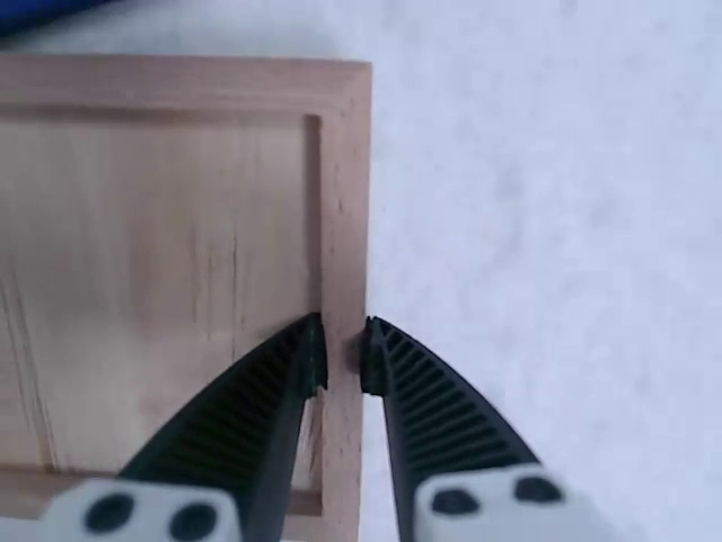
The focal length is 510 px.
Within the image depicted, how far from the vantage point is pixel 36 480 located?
0.158 m

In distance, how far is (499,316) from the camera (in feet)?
0.456

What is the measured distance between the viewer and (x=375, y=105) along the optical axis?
125 mm

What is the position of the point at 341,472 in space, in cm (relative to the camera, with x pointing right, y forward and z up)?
(-0.9, 14.4, -5.7)

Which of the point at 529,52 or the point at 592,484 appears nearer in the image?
the point at 529,52

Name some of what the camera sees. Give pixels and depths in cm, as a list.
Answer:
- wooden tray (159, 260): 13.6 cm

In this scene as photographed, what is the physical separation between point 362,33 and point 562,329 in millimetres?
92

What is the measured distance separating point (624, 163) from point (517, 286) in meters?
0.040

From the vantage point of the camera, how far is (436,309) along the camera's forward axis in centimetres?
13.9

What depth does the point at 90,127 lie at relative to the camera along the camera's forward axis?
0.404 ft

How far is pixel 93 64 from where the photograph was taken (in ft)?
0.365

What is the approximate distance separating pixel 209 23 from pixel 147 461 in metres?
0.095

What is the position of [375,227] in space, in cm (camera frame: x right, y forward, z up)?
(0.0, 13.3, 1.2)

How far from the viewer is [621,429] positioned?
0.489ft

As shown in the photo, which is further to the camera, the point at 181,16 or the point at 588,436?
the point at 588,436

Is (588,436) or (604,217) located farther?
(588,436)

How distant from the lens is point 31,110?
121 millimetres

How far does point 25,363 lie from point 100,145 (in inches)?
2.77
